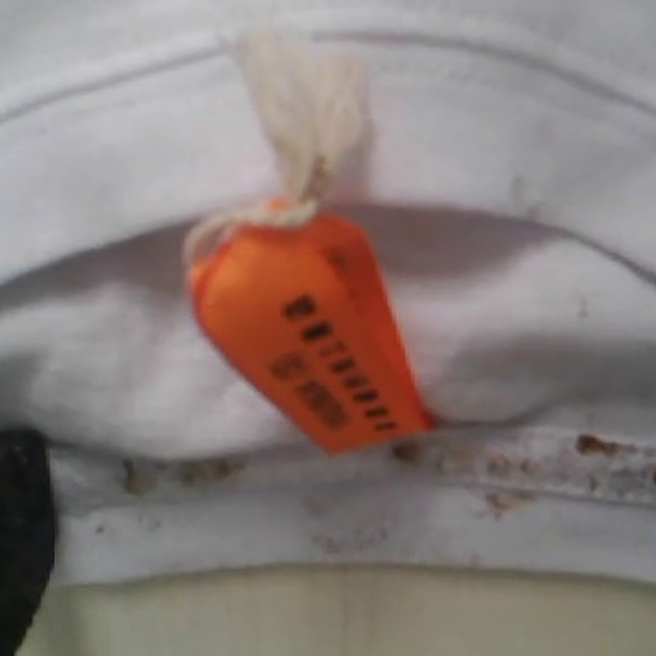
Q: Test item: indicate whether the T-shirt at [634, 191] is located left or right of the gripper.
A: Right
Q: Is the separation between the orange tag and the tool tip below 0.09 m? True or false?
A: True
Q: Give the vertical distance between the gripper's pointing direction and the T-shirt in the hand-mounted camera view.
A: Up 0.048 m
